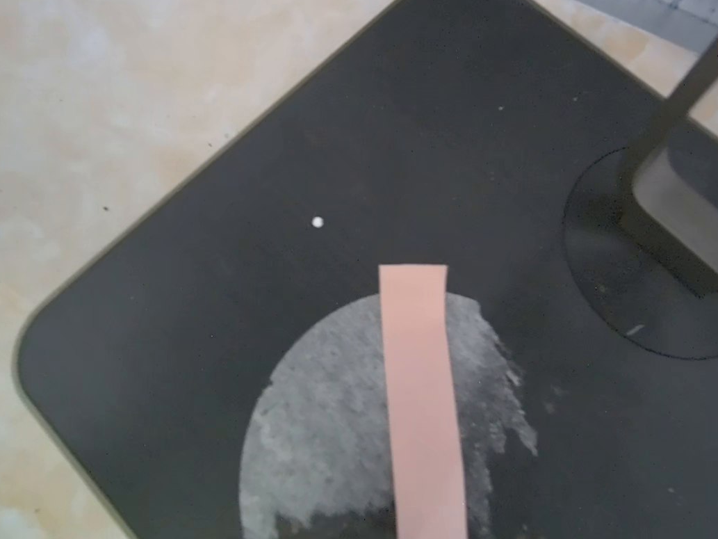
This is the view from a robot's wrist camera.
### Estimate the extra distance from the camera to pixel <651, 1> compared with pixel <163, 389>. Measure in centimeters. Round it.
5

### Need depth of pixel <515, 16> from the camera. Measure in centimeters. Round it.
17

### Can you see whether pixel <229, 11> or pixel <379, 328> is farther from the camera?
pixel <229, 11>

